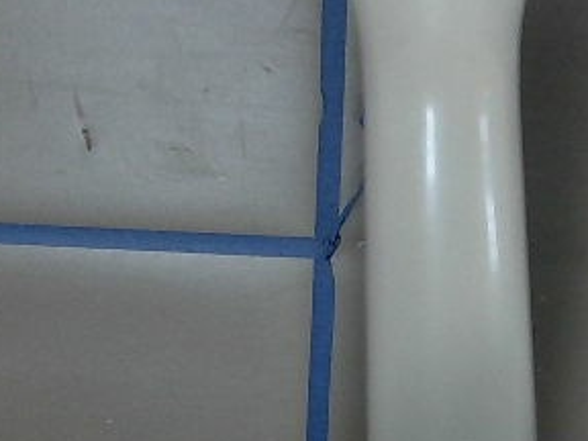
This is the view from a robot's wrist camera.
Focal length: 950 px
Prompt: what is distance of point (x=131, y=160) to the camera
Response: Seen from the camera, point (x=131, y=160) lies at a depth of 0.407m.

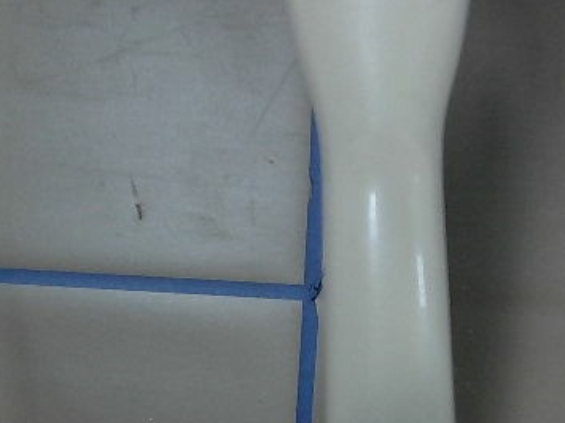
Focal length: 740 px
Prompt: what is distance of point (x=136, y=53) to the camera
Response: Seen from the camera, point (x=136, y=53) lies at a depth of 0.408m.

